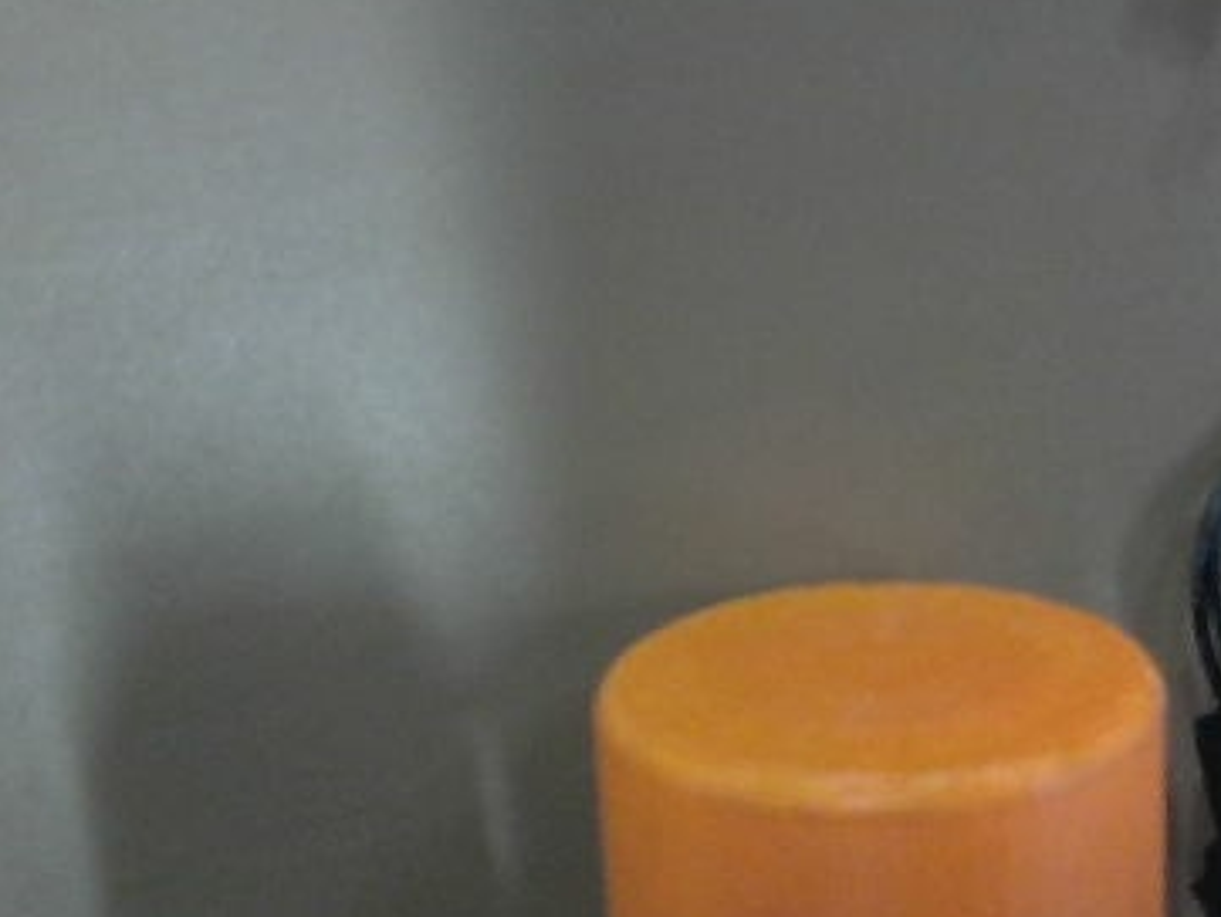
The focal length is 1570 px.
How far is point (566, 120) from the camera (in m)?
0.14
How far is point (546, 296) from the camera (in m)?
0.14
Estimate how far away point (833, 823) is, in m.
0.11
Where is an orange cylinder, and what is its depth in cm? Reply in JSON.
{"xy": [884, 800], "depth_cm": 11.2}
